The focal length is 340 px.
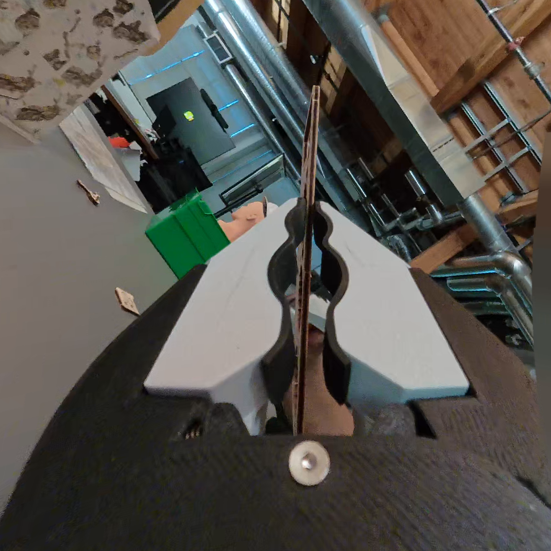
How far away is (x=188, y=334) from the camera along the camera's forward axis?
8.0cm

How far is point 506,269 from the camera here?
2397mm

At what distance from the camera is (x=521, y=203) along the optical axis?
8.689 ft

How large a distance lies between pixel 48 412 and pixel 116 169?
55.0cm

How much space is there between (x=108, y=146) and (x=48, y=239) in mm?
535

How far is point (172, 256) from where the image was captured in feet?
1.86

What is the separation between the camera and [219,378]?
0.07 metres

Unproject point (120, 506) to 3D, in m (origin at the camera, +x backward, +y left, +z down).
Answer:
(-0.053, 0.020, 0.030)

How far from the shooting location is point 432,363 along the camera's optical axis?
2.69 inches

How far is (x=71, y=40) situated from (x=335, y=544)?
36.6 cm

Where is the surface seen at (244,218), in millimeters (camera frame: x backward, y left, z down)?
(-1915, 158, -336)

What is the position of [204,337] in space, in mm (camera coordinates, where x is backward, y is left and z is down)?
(-79, 15, 13)

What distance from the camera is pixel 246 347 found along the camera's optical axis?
7.6cm

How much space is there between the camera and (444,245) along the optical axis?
3102 mm

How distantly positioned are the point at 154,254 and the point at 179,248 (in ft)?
0.17

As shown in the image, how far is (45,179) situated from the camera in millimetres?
306

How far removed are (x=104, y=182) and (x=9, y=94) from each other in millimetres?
222

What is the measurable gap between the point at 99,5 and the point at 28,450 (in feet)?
1.03
